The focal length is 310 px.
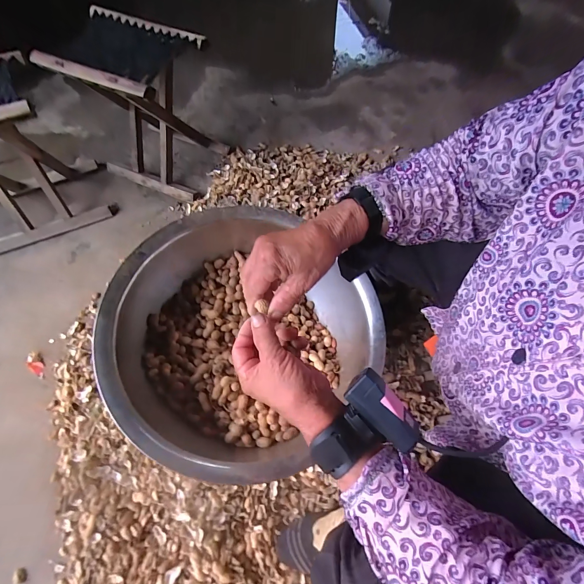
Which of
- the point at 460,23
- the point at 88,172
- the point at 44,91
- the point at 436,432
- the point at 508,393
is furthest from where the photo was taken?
the point at 460,23

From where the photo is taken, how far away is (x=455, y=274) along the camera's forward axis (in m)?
0.435

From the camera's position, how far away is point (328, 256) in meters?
0.311

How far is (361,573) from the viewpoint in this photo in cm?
26.2

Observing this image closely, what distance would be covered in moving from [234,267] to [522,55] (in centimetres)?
115.8

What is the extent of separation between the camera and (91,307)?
781 millimetres

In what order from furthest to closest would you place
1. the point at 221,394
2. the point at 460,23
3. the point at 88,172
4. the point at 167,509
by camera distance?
1. the point at 460,23
2. the point at 88,172
3. the point at 167,509
4. the point at 221,394

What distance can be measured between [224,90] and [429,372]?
3.726ft

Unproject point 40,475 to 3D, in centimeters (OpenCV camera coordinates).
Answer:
(-51.9, 37.9, 64.2)

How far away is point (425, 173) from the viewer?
0.332 meters

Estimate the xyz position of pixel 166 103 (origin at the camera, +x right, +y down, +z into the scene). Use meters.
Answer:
(-0.403, -0.602, 0.992)

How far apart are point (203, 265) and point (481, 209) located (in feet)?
1.655

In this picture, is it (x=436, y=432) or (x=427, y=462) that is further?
(x=427, y=462)

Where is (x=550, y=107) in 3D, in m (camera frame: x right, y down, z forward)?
(0.202, -0.144, 0.242)

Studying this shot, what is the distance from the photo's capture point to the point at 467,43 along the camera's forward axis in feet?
4.237

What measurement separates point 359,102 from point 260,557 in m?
1.221

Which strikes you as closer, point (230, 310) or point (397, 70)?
point (230, 310)

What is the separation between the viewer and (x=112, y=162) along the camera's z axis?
969mm

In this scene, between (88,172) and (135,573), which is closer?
(135,573)

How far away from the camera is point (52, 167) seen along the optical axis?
86.4cm

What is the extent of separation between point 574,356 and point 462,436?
0.760 ft

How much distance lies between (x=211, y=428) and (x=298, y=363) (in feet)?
1.053

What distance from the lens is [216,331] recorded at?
0.604 m
